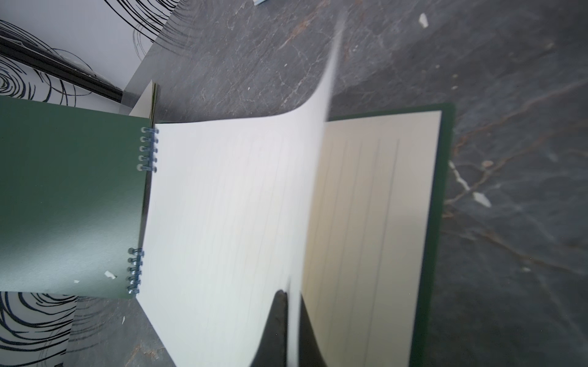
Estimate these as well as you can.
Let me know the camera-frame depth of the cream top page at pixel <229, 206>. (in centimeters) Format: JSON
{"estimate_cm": 15.2}

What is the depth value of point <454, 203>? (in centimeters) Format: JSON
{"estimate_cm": 8.5}

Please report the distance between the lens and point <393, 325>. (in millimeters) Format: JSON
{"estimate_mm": 88}

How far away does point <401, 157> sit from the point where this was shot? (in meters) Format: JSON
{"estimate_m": 0.100}

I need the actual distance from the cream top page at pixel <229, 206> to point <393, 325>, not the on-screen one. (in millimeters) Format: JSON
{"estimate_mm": 117}

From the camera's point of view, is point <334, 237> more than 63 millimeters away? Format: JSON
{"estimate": true}

